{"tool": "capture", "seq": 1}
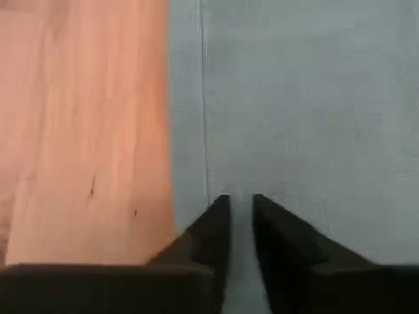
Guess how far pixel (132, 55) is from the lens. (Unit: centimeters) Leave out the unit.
12.5

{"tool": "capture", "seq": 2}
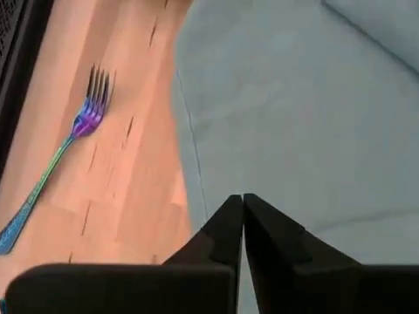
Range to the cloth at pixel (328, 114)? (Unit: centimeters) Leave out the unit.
21.7

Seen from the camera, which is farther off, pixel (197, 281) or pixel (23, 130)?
pixel (23, 130)

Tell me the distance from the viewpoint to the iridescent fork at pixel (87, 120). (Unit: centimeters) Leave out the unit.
26.8

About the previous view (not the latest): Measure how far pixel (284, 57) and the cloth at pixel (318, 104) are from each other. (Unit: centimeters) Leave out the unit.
2.7

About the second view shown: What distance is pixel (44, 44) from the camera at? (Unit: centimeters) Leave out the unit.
29.7

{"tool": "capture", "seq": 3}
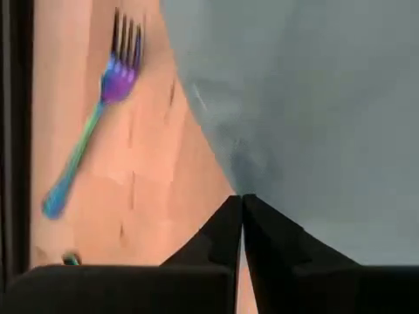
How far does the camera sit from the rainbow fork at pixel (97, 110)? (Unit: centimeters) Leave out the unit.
23.2

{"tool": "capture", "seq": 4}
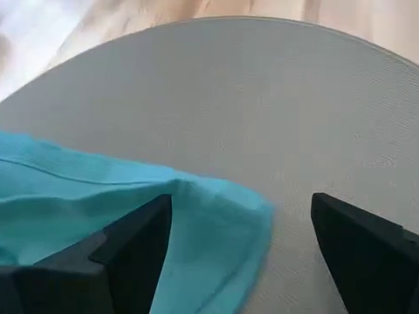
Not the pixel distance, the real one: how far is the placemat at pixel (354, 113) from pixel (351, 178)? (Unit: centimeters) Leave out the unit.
3.9

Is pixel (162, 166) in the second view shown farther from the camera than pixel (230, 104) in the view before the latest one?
yes

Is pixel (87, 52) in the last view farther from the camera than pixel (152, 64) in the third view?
yes

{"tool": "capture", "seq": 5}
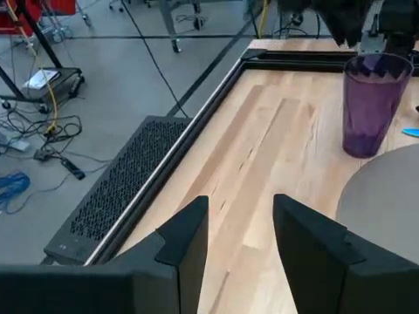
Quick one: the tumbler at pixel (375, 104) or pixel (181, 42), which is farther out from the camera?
pixel (181, 42)

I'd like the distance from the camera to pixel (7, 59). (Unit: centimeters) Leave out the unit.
357.6

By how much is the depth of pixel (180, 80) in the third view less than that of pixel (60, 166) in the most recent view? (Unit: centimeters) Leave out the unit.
182.3

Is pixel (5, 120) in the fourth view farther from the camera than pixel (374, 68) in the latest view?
no

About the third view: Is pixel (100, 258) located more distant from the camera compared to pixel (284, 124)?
yes

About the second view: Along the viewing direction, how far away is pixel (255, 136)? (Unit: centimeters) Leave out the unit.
22.9

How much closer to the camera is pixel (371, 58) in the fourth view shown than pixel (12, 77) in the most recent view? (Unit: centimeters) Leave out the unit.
299.0

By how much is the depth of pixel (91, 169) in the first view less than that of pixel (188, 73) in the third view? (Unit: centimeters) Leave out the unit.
8.5

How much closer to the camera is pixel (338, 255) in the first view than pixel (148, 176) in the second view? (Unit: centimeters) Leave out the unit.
18.9

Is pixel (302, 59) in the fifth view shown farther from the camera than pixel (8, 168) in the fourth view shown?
yes

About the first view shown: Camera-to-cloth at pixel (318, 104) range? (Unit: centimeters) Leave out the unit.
12.5

